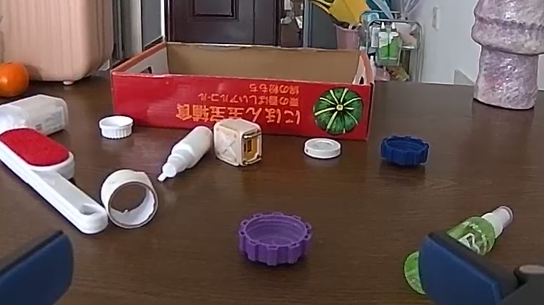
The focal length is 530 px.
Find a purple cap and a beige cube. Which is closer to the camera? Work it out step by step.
Purple cap: at (275, 236), depth ≈ 39.5 cm
Beige cube: at (239, 143), depth ≈ 54.6 cm
Comparison: 39.5 < 54.6
Answer: purple cap
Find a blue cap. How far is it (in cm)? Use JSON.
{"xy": [405, 150], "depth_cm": 55.8}
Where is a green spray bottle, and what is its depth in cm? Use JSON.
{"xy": [477, 230], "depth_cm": 36.8}
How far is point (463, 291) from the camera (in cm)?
10.2
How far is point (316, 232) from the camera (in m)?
0.428
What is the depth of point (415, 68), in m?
2.389
